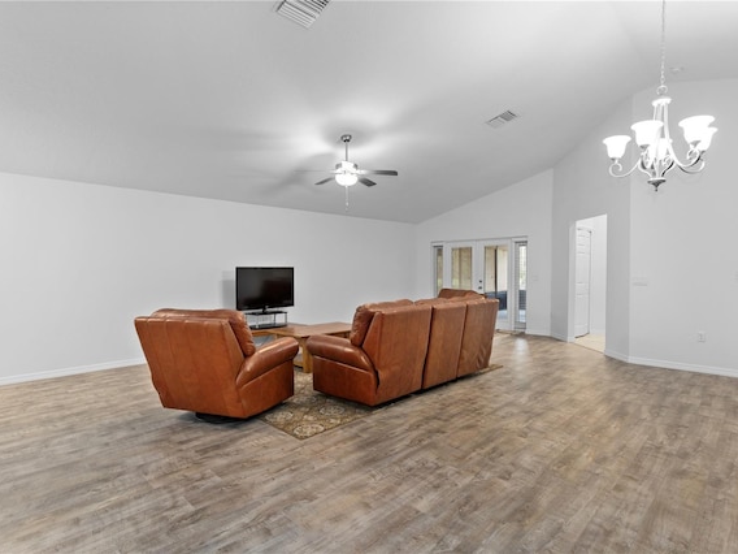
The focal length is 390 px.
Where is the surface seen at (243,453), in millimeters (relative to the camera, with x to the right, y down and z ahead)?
(-901, 1264, 2790)

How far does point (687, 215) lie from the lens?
5.08 m

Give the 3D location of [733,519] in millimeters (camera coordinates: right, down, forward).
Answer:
(1912, 1272, 2058)

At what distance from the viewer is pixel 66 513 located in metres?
2.11

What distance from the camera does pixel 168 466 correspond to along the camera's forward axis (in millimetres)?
2608

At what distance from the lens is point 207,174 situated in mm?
5324

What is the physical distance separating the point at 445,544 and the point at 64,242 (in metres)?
5.36

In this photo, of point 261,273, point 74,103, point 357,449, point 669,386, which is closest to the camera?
point 357,449

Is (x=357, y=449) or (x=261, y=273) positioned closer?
(x=357, y=449)

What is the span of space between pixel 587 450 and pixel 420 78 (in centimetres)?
369

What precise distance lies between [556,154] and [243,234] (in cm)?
566

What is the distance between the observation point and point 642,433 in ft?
10.2

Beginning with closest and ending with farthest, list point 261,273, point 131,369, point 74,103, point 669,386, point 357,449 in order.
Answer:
1. point 357,449
2. point 74,103
3. point 669,386
4. point 131,369
5. point 261,273

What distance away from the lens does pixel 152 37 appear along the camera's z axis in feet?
9.71

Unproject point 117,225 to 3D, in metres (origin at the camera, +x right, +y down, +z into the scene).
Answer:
(-3.38, -0.69, 5.20)

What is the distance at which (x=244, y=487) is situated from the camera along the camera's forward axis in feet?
7.70

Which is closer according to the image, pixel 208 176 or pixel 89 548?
pixel 89 548

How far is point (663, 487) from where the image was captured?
2.35 meters

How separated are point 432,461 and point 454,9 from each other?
3.54m

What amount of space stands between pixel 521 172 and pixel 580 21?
406 cm

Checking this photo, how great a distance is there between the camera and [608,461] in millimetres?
2672

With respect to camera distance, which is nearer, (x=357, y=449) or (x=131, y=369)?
(x=357, y=449)

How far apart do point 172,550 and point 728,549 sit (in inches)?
103
